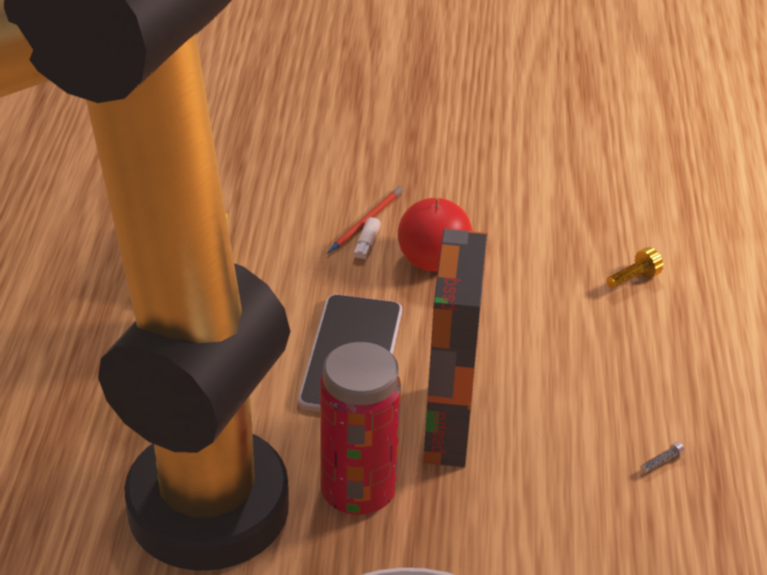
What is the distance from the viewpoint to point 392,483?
116.6 centimetres

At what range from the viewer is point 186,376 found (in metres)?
0.992

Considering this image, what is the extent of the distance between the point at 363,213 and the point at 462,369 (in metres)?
0.367

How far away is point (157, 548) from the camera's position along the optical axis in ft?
3.673

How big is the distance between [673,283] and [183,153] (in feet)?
2.090

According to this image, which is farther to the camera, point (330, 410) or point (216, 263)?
point (330, 410)

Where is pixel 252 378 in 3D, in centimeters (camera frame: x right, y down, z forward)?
(-9.4, 6.6, 104.3)

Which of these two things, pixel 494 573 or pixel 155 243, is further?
pixel 494 573

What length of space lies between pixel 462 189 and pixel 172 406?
56.8 centimetres

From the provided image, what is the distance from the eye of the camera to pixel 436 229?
1360mm

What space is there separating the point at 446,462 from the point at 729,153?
1.830ft

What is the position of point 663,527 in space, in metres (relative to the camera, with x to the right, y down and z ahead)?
(0.226, 0.193, 1.172)

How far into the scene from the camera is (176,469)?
3.587ft

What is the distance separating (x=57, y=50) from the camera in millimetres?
858

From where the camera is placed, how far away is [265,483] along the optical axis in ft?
3.774

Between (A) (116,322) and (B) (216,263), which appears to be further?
(A) (116,322)

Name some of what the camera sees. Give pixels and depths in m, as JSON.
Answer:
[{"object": "bolt", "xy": [663, 457], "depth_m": 1.217}, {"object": "jar", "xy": [359, 427], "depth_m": 1.100}]

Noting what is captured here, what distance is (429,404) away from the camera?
1.171 m
